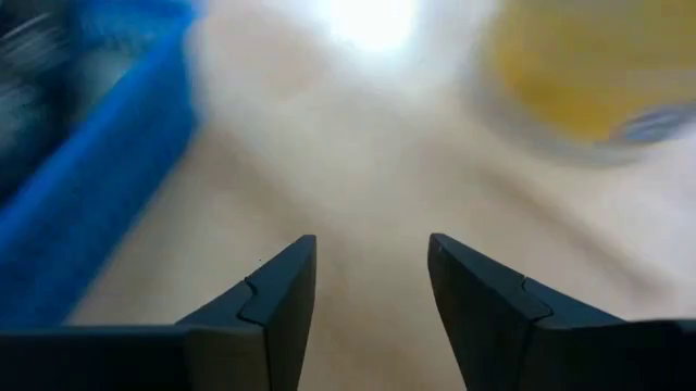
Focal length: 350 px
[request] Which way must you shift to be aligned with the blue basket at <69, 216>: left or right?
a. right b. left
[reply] b
